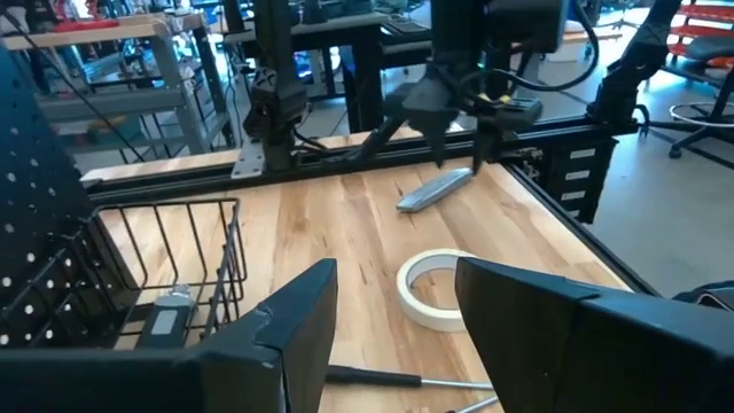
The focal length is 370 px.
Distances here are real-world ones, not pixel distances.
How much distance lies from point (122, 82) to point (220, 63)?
0.92 meters

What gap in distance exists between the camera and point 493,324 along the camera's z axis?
0.284 ft

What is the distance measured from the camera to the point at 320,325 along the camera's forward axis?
3.17 inches

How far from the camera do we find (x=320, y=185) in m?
0.61

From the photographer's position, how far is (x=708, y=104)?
2567 millimetres

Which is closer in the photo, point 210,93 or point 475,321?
point 475,321

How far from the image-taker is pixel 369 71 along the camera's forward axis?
112.3 cm

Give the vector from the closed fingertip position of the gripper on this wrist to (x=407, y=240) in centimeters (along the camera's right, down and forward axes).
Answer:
(3.7, 1.9, 35.5)

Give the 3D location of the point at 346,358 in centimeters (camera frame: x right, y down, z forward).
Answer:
(-2.0, 13.1, 32.6)

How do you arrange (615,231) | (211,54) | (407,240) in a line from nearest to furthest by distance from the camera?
(407,240) < (615,231) < (211,54)

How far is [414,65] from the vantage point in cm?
112.5

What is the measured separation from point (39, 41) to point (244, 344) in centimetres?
220.3

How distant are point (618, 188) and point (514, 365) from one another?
232.1cm

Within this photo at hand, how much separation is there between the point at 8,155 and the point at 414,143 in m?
0.54

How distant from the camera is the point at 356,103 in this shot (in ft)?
3.87

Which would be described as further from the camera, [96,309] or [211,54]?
[211,54]

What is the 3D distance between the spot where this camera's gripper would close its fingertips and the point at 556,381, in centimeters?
5.3

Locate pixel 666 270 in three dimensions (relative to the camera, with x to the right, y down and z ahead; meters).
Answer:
(1.167, 0.237, 1.445)

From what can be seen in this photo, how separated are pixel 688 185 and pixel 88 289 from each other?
2532 millimetres

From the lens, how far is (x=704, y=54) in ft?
7.36

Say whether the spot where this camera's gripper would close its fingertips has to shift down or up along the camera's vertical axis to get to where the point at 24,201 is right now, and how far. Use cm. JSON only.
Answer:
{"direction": "up", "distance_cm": 2.5}

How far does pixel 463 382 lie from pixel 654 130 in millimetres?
3059

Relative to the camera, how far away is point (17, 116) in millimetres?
267

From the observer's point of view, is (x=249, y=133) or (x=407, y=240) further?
(x=249, y=133)

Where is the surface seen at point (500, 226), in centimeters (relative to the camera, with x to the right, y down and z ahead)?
(16.6, 2.1, 47.1)

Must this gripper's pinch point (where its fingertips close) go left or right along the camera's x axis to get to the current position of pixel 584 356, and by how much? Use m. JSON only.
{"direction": "right", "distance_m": 0.023}

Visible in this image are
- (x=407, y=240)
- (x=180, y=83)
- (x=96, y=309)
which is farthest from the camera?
(x=180, y=83)
